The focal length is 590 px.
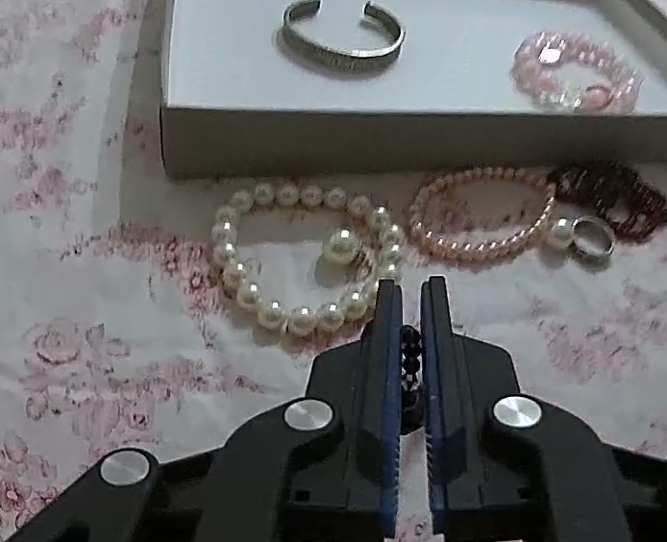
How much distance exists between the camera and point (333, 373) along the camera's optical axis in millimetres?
99

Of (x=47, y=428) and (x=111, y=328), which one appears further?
(x=111, y=328)

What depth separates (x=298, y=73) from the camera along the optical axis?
27.9 centimetres

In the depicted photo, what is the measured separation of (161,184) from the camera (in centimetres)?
22.3

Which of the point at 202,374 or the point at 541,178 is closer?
the point at 202,374

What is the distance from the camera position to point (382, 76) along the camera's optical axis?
287mm

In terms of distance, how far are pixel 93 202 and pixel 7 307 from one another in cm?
5.5

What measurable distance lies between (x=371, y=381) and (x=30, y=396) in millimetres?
123

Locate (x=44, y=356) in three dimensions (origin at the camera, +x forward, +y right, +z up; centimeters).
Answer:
(17.1, -9.1, -3.0)

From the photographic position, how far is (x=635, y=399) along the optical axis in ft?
0.62

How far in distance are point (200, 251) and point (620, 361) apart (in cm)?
15.7

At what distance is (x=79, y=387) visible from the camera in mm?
168

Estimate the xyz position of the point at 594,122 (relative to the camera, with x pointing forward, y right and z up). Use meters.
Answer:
(0.241, 0.117, 0.064)

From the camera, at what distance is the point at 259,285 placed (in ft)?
0.66

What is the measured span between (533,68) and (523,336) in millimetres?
170

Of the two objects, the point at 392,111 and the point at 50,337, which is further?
the point at 392,111

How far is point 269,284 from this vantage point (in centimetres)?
20.3
